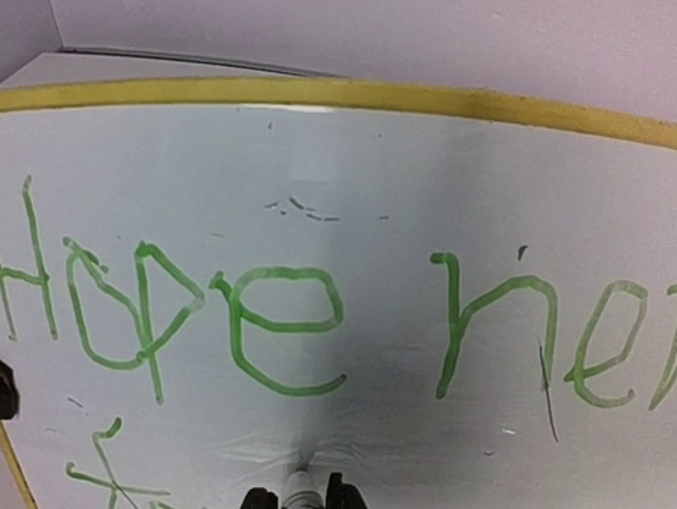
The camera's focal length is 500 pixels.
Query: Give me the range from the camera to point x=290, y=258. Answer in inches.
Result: 4.7
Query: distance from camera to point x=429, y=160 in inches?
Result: 4.3
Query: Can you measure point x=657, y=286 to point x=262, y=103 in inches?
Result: 4.4
